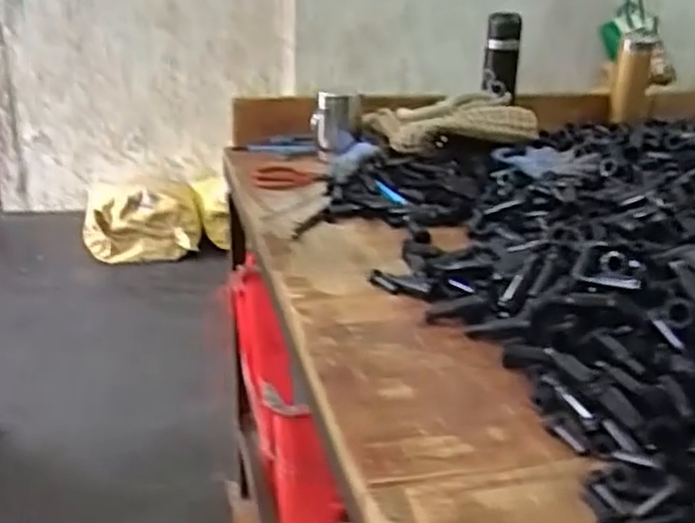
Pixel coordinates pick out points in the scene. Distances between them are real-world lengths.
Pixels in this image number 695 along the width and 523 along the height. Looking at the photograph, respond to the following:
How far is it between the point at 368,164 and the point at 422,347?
48.6 cm

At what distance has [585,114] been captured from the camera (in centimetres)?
128.0

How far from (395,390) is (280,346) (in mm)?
642

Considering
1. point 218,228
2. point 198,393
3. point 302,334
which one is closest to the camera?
point 302,334

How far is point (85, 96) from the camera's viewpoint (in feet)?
8.709

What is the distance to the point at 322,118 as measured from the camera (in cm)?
117.1

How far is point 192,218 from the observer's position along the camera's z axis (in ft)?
8.075

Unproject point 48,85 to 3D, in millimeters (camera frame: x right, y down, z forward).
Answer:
(-1048, -616, 2577)

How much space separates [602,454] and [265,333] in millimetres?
772

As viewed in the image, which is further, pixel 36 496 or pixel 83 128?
pixel 83 128

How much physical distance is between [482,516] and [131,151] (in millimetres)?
2455

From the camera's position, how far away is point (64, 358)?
2.084 m

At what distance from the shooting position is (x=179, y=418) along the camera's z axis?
175.9 centimetres

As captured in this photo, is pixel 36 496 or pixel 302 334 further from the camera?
pixel 36 496

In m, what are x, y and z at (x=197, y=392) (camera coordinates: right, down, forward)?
(-0.376, 0.327, 1.879)

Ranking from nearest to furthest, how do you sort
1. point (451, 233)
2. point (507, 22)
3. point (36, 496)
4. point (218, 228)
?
point (451, 233)
point (507, 22)
point (36, 496)
point (218, 228)

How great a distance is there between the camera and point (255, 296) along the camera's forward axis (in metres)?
1.238

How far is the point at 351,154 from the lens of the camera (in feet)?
3.802

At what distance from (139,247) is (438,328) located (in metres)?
1.811

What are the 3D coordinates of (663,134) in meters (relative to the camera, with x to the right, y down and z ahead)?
(0.453, -0.182, 1.065)

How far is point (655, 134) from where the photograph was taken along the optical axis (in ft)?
3.513

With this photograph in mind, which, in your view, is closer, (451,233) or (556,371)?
(556,371)

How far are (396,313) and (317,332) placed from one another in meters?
0.088
